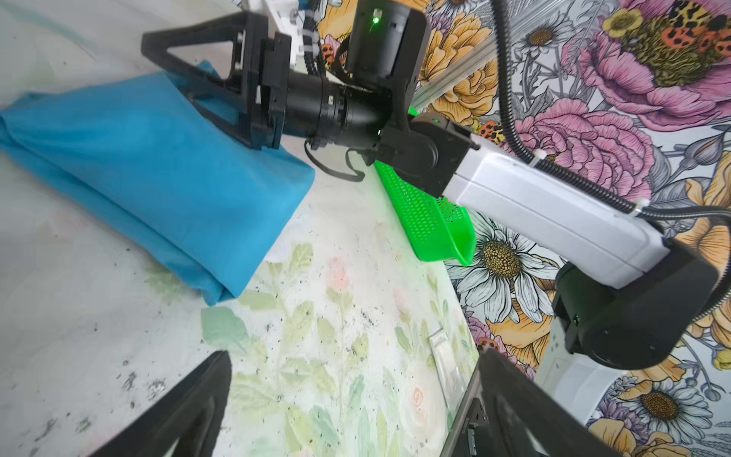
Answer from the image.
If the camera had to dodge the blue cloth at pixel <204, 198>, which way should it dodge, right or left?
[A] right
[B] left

A

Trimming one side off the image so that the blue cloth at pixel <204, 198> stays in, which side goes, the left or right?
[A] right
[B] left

A

